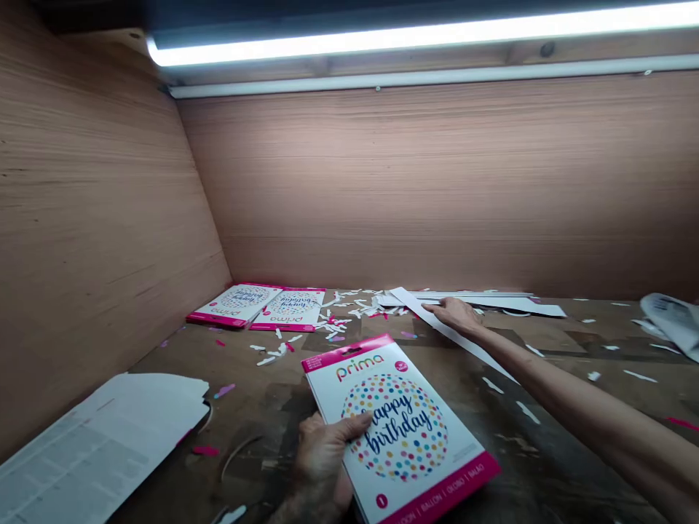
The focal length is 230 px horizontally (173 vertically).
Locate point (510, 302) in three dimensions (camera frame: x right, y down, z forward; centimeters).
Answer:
(39.4, 13.3, 59.0)

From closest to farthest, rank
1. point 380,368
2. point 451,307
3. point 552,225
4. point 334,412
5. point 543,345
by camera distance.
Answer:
point 334,412 → point 380,368 → point 451,307 → point 543,345 → point 552,225

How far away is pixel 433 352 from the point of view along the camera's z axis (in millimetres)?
433

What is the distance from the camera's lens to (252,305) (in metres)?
0.534

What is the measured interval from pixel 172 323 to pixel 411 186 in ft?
2.059

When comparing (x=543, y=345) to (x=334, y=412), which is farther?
(x=543, y=345)

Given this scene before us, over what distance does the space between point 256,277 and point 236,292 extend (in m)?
0.080

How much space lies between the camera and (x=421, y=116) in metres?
0.423

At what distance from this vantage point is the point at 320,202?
50.8cm

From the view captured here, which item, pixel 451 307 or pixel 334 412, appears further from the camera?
pixel 451 307

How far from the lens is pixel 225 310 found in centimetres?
50.7

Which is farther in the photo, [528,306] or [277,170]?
[528,306]

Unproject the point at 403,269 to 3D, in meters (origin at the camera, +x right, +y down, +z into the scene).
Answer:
(0.142, 0.028, 0.615)

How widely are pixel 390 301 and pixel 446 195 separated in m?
0.343

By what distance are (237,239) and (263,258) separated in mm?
92

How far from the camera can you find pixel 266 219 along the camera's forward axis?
0.534m

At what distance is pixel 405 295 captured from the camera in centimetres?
58.5

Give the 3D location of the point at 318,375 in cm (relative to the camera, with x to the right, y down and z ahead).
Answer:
(-4.0, 19.4, 29.2)

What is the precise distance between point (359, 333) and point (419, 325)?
0.436 feet

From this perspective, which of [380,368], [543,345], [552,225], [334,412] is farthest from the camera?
[552,225]

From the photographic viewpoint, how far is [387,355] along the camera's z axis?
32.9cm

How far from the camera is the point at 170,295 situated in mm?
440

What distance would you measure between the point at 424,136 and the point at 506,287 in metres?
0.532
